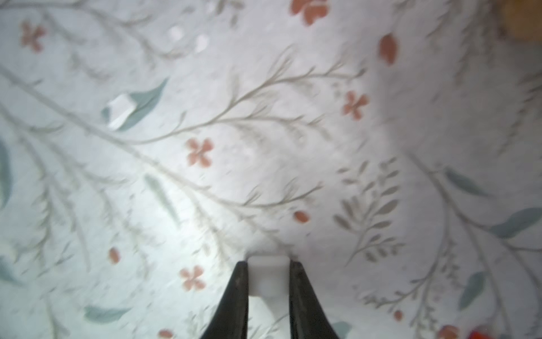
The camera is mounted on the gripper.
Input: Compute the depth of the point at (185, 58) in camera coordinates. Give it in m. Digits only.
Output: 0.086
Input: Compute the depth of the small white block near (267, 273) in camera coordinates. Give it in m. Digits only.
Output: 0.094
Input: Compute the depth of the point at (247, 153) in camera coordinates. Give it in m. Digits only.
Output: 0.091
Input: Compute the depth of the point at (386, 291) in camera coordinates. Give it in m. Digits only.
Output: 0.101
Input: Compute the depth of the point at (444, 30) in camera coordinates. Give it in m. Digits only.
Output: 0.084
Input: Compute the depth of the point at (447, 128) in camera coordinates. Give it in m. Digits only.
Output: 0.089
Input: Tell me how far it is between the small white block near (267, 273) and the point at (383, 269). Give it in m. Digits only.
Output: 0.061
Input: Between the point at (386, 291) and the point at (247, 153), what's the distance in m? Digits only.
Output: 0.100
